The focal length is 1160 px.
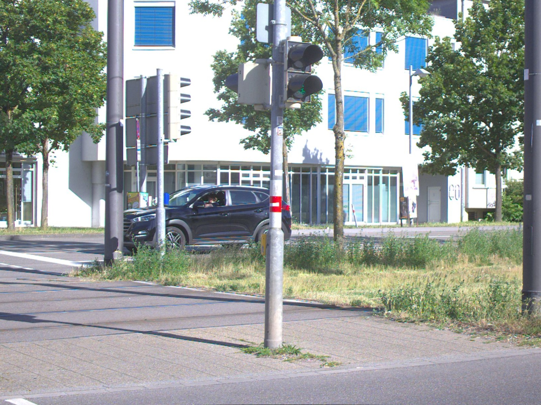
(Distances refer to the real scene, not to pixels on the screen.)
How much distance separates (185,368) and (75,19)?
2841cm

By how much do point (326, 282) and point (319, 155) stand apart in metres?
37.1

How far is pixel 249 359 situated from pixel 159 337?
1455mm

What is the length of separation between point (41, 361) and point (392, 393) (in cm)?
310

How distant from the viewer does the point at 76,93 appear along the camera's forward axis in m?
37.3

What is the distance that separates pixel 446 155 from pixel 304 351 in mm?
39020

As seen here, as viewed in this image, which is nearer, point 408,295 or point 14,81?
point 408,295

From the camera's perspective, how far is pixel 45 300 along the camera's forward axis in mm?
15341

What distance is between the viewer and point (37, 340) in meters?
11.1

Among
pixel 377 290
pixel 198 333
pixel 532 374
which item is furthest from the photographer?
pixel 377 290

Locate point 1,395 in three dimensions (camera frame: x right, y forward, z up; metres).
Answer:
(-1.96, 8.48, -1.40)

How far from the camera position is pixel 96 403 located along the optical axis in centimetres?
806

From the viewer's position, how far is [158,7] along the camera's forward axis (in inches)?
2000

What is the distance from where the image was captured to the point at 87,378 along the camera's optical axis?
30.1 ft

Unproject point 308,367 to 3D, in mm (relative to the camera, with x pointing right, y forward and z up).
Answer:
(324, 9898, -1398)

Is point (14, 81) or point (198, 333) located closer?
point (198, 333)

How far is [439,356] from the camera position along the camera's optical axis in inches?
419

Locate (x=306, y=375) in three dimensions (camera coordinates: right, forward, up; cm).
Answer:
(30, 952, -141)

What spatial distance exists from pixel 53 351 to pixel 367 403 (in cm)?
335

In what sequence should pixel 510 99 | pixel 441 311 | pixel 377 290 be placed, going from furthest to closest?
pixel 510 99, pixel 377 290, pixel 441 311

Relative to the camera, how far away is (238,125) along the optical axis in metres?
51.3

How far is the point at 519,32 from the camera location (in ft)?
156
